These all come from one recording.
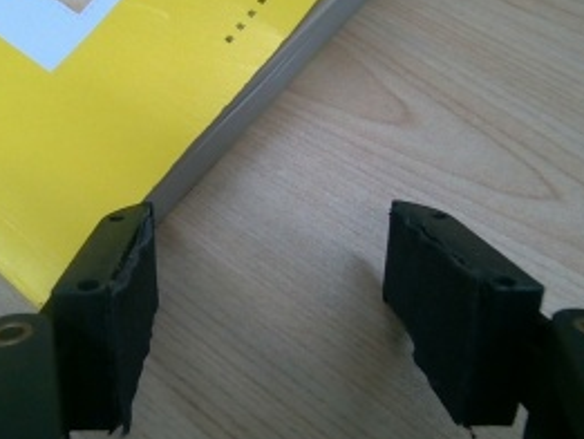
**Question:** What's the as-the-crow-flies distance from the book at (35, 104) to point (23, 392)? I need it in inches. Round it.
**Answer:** 3

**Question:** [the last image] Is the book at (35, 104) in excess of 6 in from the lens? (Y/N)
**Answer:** N.

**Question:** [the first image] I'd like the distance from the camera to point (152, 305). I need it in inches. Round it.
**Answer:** 3

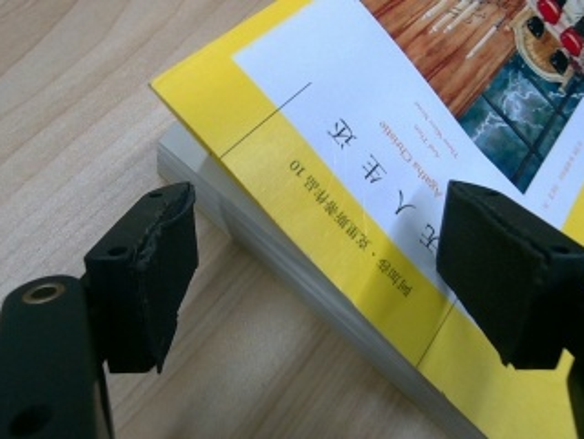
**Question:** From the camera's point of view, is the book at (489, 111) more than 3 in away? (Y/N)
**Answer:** Y.

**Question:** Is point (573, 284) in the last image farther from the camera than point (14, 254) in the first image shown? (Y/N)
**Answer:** N.

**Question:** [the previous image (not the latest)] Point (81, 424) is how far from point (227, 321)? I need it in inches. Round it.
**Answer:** 2

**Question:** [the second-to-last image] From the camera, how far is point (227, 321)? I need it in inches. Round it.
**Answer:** 4

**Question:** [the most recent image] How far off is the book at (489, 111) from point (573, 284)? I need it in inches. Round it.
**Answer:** 3

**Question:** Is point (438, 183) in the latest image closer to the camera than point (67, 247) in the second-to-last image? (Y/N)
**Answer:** N.

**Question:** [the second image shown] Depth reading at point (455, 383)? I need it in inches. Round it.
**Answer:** 4

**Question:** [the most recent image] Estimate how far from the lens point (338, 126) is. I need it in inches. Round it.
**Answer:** 4

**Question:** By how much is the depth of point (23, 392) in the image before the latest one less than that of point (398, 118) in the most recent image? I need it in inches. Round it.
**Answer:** 3

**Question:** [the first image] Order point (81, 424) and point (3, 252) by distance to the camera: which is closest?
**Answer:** point (81, 424)

